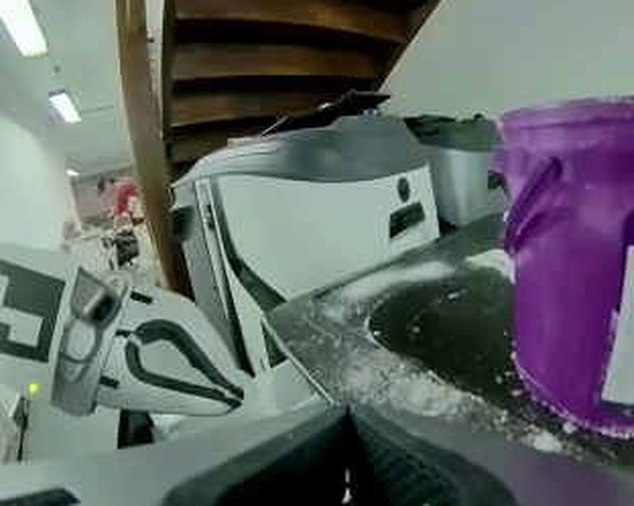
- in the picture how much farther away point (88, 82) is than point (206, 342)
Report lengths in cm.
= 287.2
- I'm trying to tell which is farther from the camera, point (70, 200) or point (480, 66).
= point (70, 200)
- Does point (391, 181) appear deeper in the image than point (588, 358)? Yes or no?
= yes
